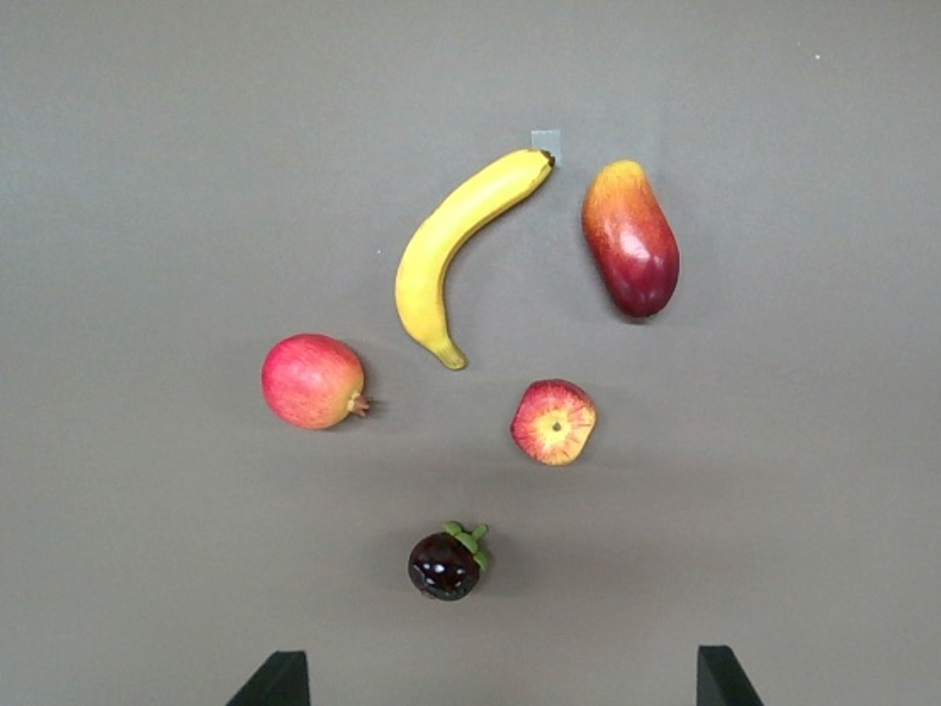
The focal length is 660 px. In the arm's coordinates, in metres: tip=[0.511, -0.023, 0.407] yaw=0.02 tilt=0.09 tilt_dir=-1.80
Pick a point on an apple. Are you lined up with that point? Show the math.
Apple: pixel (554, 421)
Where the gripper would land: (546, 414)
Offset right in the picture: about 0.007 m
Offset up in the picture: about -0.006 m
Picture right, in the arm's axes = (cos(yaw), sin(yaw)) = (cos(0.02), sin(0.02)) = (1.000, 0.020)
Picture up, in the arm's axes = (-sin(yaw), cos(yaw)) = (-0.020, 1.000)
Move = offset right * picture right + offset up * picture up = 0.007 * (1.000, 0.020) + (-0.006) * (-0.020, 1.000) = (0.007, -0.006) m
New position = tip + move = (0.511, -0.023) + (0.007, -0.006) = (0.518, -0.029) m
Length of the move = sqrt(0.007^2 + (-0.006)^2) = 0.009 m
Lined up (within 0.02 m)? 0.009 < 0.02, so yes
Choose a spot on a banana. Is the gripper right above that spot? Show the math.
Banana: pixel (456, 246)
Where the gripper would land: (546, 414)
Offset right in the picture: about -0.070 m
Offset up in the picture: about 0.130 m
Picture right, in the arm's axes = (cos(yaw), sin(yaw)) = (cos(0.02), sin(0.02)) = (1.000, 0.020)
Picture up, in the arm's axes = (-sin(yaw), cos(yaw)) = (-0.020, 1.000)
Move = offset right * picture right + offset up * picture up = -0.070 * (1.000, 0.020) + 0.130 * (-0.020, 1.000) = (-0.073, 0.129) m
New position = tip + move = (0.511, -0.023) + (-0.073, 0.129) = (0.438, 0.106) m
Length of the move = sqrt((-0.073)^2 + 0.129^2) = 0.148 m
Lined up (within 0.02 m)? 0.148 >= 0.02, so no
